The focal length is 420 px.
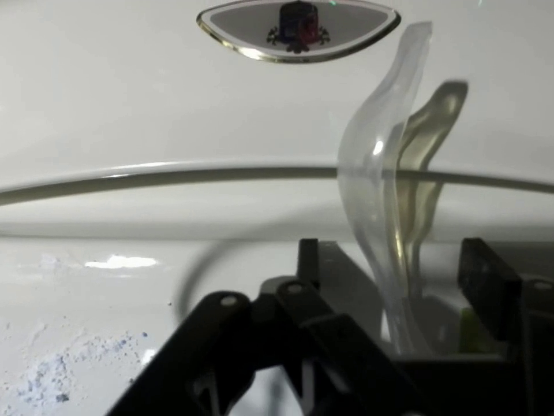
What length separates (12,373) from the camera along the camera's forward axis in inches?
7.67

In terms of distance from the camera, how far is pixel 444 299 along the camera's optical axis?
0.551 feet

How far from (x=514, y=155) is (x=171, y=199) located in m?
0.155

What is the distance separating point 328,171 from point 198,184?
0.203ft

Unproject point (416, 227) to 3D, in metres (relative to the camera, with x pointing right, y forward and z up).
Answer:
(0.062, 0.182, -0.009)

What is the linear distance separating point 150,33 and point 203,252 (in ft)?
0.365

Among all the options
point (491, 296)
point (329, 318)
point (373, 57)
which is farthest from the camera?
point (373, 57)

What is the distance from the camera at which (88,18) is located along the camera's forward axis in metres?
0.215

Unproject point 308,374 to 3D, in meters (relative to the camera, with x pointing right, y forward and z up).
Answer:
(0.008, 0.102, -0.040)

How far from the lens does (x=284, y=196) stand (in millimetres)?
200

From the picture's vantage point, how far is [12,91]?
20.8cm

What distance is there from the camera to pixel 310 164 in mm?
183

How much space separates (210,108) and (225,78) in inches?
0.65

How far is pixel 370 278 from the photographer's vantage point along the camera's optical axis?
0.554 ft

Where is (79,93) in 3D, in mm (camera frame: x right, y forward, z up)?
(-90, 204, 52)

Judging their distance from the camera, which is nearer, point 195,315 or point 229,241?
point 195,315

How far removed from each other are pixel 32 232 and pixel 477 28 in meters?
0.224

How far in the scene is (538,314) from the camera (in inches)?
3.86

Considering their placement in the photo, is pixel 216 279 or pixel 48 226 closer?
pixel 216 279

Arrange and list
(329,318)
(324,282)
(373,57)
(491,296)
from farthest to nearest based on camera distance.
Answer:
(373,57)
(324,282)
(491,296)
(329,318)

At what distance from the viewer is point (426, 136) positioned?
0.591ft

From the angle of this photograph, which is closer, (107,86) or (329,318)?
(329,318)

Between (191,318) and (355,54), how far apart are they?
0.143 m
